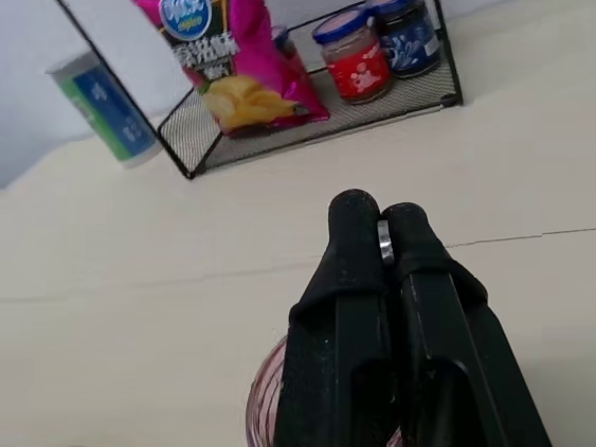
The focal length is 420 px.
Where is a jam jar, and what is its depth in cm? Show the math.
Position in the image: (354, 55)
Opposite edges: (335, 15), (374, 98)
Size in the image = sqrt((374 - 335)^2 + (98 - 15)^2) = 92 px
Actual size ≈ 9.2 cm
Depth = focal length * actual size / size in the image = 420 * 9.2 / 92 = 42.0 cm
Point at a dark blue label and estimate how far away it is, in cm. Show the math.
Position in the image: (95, 84)
Opposite edges: (104, 119), (128, 99)
Size in the image = sqrt((128 - 104)^2 + (119 - 99)^2) = 31 px
Actual size ≈ 3.9 cm
Depth = focal length * actual size / size in the image = 420 * 3.9 / 31 = 52.8 cm
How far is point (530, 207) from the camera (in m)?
0.252
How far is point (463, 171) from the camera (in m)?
0.302
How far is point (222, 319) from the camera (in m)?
0.276
